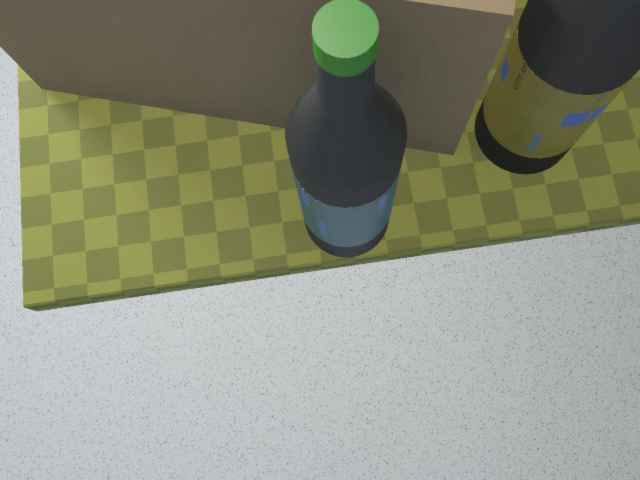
Query: how far is it the bottle located at (346, 135) to the surface at (567, 321)
A rough figure will do.
Result: 1.27 meters.
Query: Give me the range from the camera to the bottle located at (346, 135). A rough figure will do.
Result: 0.35 meters.
Query: Tell me how far into the scene the surface at (341, 77) sits, measured from the camera. A rough figure will do.
Result: 0.30 meters.
Query: the surface at (325, 222) vs the surface at (479, 135), which is further away
Result: The surface at (479, 135).
